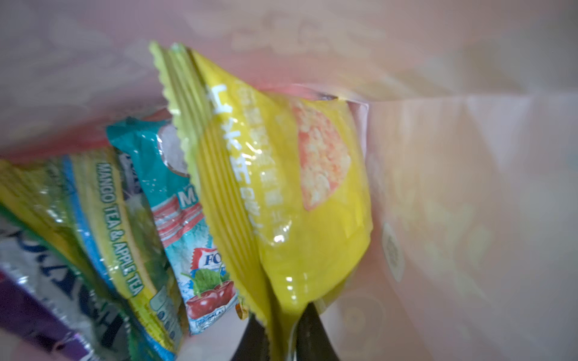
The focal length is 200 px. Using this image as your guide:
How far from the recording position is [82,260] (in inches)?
4.20

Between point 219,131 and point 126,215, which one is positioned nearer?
point 219,131

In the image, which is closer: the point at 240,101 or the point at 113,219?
the point at 240,101

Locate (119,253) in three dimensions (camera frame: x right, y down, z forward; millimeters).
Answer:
(-91, 38, 111)

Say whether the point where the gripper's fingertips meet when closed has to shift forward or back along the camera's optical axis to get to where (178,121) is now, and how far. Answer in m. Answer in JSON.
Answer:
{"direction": "back", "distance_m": 0.038}

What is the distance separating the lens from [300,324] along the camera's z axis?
70 millimetres

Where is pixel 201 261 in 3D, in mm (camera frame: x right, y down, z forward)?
(-57, 53, 139)

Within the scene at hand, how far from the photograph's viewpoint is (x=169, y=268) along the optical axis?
13.6 cm

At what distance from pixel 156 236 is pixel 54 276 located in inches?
1.73

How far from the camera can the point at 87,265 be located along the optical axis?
0.108 m

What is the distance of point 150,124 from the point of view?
12.1cm

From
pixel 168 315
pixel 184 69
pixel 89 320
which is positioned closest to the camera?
pixel 184 69

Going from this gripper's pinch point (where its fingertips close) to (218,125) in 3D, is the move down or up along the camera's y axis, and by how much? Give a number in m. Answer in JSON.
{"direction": "up", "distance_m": 0.066}

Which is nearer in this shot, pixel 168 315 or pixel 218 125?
pixel 218 125

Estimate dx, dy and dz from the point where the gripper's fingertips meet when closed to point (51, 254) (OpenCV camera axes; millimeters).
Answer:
(-115, -16, 3)

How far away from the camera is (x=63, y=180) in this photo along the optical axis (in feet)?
0.336

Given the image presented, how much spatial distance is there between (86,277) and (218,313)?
0.085 meters

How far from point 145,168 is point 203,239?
0.180 ft

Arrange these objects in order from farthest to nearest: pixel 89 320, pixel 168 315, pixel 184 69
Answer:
pixel 168 315 > pixel 89 320 > pixel 184 69

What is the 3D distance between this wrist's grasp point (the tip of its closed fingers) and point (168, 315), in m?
0.090

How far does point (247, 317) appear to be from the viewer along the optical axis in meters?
0.072

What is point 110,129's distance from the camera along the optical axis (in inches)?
4.52

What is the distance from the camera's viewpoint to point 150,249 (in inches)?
4.88

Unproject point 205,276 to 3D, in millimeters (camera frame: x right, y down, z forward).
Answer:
(-55, 64, 142)

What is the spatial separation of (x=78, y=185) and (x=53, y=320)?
60 mm

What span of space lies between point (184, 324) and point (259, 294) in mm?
121

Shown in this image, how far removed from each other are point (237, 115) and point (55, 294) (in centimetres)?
12.2
